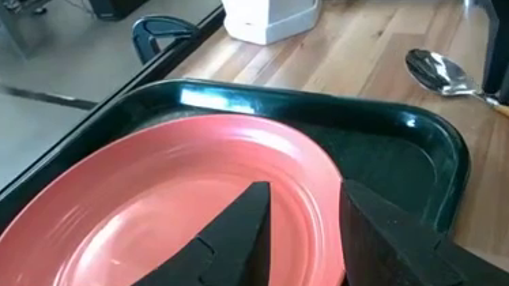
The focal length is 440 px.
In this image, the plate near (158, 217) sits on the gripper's left.
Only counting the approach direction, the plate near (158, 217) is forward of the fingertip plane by 19.7 cm.
